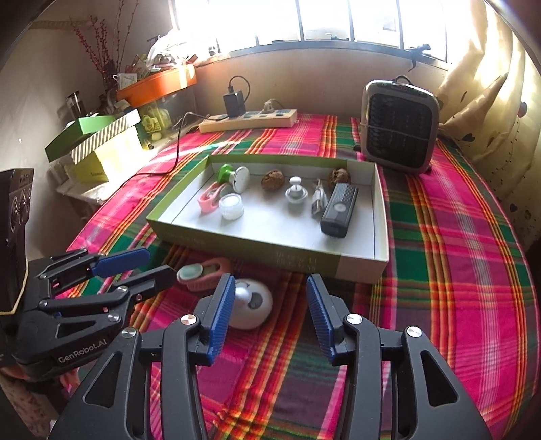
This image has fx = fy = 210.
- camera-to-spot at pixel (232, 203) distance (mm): 231
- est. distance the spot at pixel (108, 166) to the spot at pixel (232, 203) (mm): 429
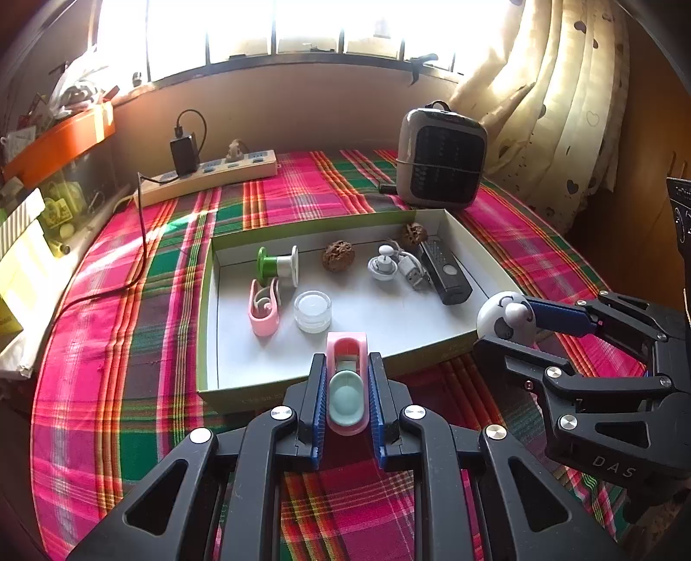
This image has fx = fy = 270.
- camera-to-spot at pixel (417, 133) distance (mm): 265
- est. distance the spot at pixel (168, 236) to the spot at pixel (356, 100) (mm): 464
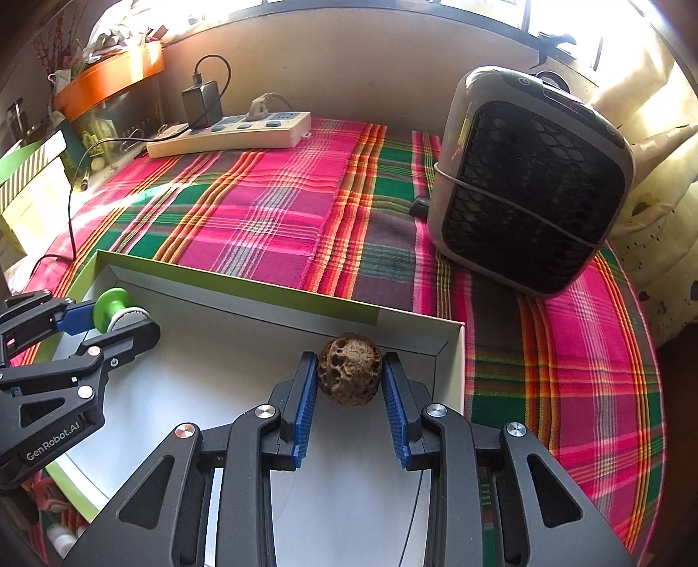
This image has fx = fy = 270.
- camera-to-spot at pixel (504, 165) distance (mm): 108
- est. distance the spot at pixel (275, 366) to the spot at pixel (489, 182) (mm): 147
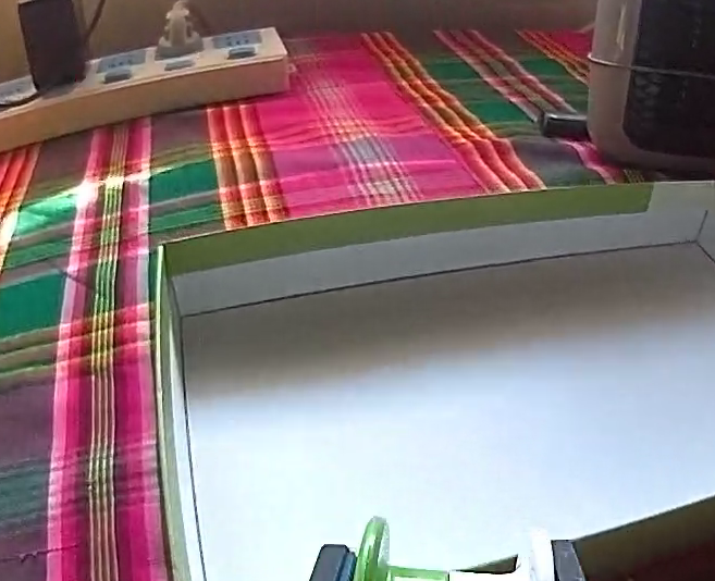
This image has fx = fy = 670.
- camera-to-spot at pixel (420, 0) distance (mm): 573
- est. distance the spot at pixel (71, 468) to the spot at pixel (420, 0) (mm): 512
